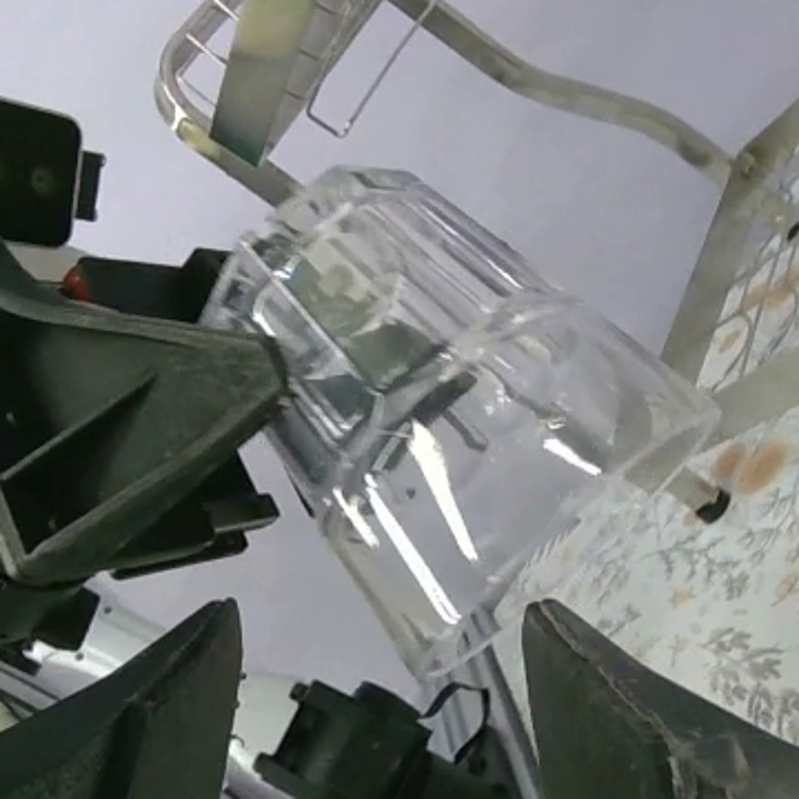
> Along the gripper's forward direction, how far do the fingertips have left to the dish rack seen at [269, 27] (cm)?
31.9
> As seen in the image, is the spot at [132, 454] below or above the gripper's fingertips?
Above
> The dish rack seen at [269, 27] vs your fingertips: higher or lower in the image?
Higher
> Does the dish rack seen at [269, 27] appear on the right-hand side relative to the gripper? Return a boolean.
False
